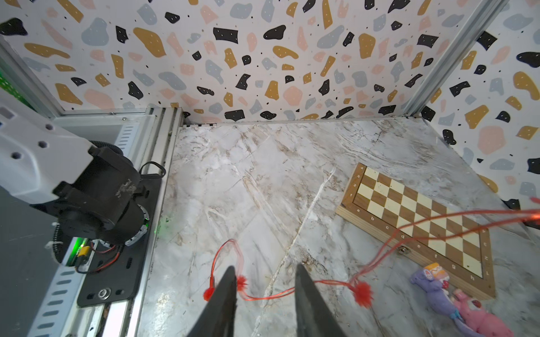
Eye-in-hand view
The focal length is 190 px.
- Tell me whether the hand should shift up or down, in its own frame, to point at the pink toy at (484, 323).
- In gripper coordinates, pointing straight at the pink toy at (484, 323) requires the gripper to move down.
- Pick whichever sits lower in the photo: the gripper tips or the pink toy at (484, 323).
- In the photo, the pink toy at (484, 323) appears lower than the gripper tips.
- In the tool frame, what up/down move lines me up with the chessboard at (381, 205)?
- The TCP, moving up or down in the tool frame to center on the chessboard at (381, 205), needs to go 12.6 centimeters down.
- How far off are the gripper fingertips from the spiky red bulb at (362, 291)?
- Something like 27.7 centimeters.
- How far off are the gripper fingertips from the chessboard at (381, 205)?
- Something like 33.1 centimeters.
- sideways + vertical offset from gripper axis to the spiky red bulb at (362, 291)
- Move the gripper 14.8 centimeters to the right and 20.2 centimeters down.
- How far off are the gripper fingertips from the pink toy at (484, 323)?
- Something like 36.7 centimeters.
